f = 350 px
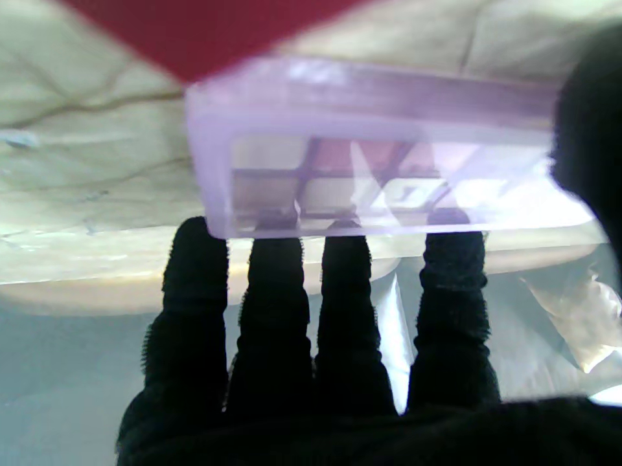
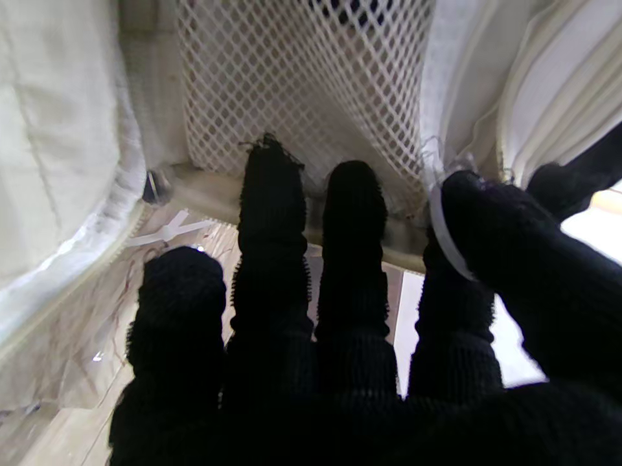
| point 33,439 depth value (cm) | 14.2 |
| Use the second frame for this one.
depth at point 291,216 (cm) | 9.4 |
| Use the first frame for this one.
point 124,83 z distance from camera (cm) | 5.9 |
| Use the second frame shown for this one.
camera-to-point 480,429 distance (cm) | 4.6 |
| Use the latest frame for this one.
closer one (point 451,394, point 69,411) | point 451,394 |
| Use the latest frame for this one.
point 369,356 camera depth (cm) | 8.9 |
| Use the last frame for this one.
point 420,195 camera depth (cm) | 9.9 |
